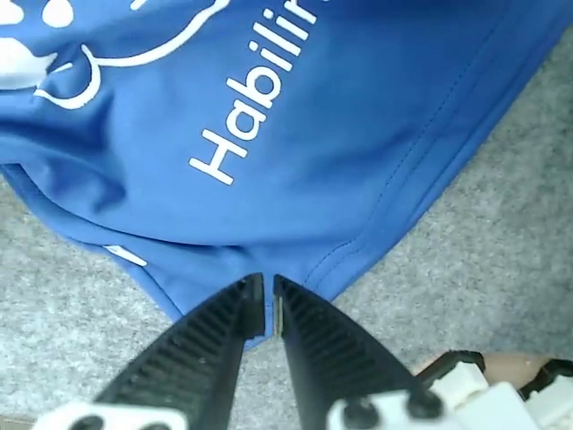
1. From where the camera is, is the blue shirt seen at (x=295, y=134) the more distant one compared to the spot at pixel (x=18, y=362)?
no
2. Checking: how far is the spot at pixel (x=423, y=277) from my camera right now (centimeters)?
18.9 centimeters
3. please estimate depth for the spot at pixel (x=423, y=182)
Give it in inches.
6.6 inches
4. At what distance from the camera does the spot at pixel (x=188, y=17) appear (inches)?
5.5 inches
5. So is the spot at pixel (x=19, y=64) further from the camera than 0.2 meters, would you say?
no
